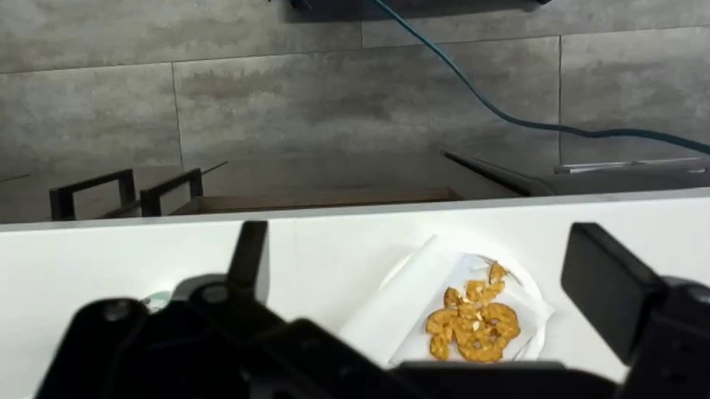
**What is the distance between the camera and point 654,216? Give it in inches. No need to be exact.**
20 inches

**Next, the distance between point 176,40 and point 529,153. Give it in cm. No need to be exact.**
89 centimetres

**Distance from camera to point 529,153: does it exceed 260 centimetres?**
no

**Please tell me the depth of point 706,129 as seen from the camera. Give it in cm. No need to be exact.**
135 centimetres

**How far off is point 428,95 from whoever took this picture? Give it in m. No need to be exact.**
1.32 metres

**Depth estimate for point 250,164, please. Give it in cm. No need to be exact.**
129 centimetres

